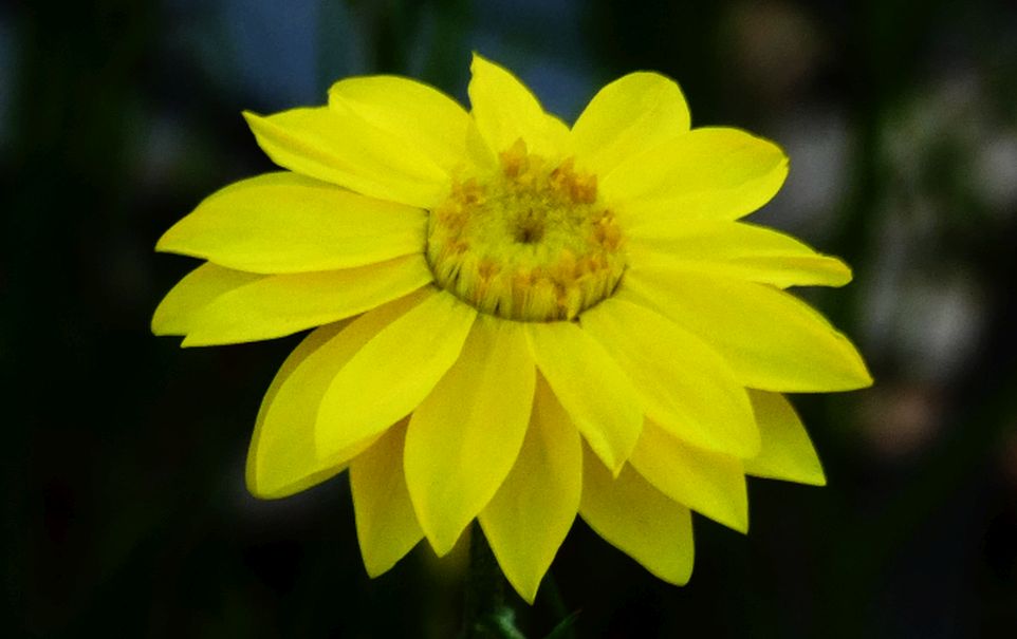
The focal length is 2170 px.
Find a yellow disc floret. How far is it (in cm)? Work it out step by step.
Position in the image: (527, 241)
Endpoints: (429, 230), (624, 254)
Span in the image = sqrt((624 - 429)^2 + (254 - 230)^2) = 196 px
Actual span ≈ 1.3 cm
Distance from the camera = focal length * actual span / span in the image = 2170 * 1.3 / 196 = 14.4 cm
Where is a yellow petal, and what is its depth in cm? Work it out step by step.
Position in the image: (295, 226)
Endpoints: (170, 228), (426, 226)
Span in the image = sqrt((426 - 170)^2 + (228 - 226)^2) = 256 px
Actual span ≈ 1.7 cm
Distance from the camera = focal length * actual span / span in the image = 2170 * 1.7 / 256 = 14.4 cm
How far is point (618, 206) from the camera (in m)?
0.150
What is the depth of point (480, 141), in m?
0.153
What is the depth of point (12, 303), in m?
0.193
